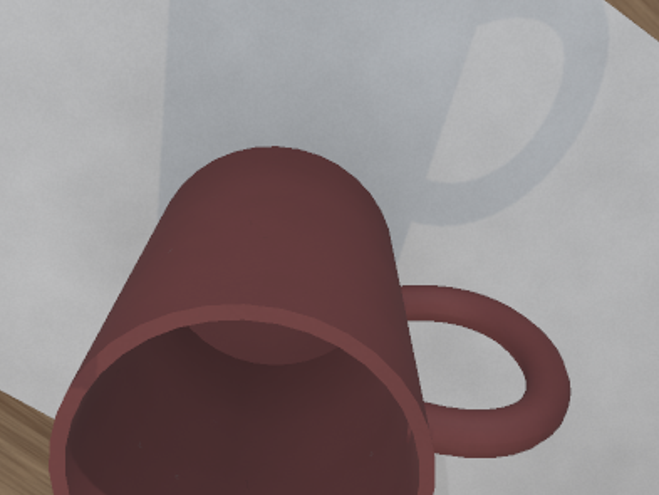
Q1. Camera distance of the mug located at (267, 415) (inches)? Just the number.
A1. 9.4

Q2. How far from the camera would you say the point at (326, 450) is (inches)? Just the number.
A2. 8.5

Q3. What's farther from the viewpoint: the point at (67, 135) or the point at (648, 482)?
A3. point at (648, 482)

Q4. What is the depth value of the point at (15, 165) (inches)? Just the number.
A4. 9.7

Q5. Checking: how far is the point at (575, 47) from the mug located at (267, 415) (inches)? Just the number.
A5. 5.2

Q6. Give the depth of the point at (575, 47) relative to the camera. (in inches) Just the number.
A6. 9.3

